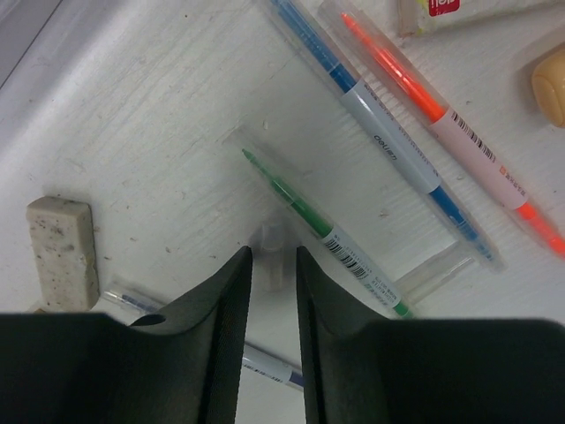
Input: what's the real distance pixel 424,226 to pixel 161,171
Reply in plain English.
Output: I'd say 10.8 cm.
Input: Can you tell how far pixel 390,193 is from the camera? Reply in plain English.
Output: Roughly 13.5 cm.
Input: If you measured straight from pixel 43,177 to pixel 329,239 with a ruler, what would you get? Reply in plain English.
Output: 11.9 cm or so.
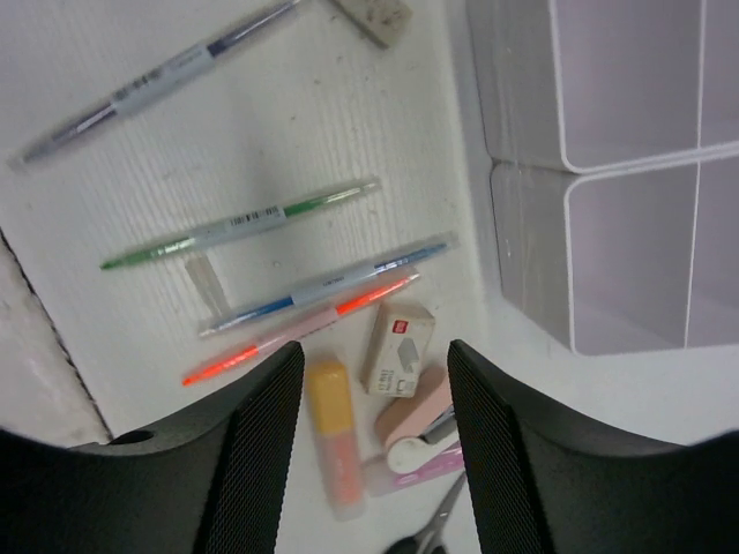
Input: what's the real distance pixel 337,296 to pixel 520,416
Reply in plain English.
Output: I'd say 18.3 cm.
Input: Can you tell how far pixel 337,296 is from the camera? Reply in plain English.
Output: Roughly 25.7 cm.
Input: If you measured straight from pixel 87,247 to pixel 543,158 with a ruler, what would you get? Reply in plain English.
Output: 21.8 cm or so.
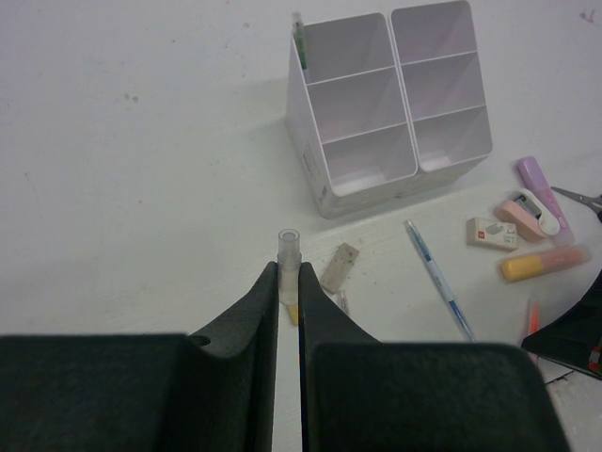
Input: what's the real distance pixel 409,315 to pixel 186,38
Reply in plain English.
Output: I'd say 43.8 cm.
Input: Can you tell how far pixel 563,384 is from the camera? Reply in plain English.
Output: Roughly 38.3 cm.
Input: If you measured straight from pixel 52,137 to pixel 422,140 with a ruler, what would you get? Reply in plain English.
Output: 41.5 cm or so.
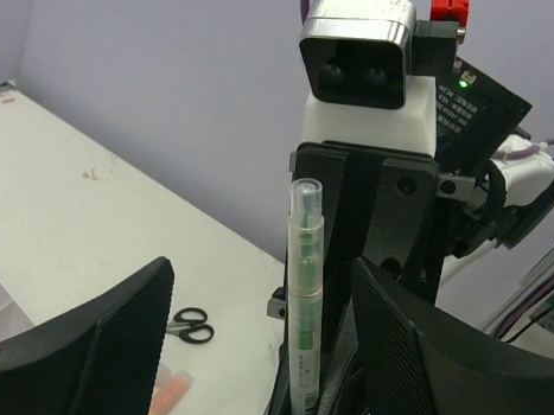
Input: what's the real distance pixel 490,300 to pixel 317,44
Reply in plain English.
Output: I'd say 74.5 cm.
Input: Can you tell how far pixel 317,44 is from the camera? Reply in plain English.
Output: Roughly 17.2 cm.
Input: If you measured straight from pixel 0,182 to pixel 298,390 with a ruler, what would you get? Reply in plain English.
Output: 69.0 cm or so.
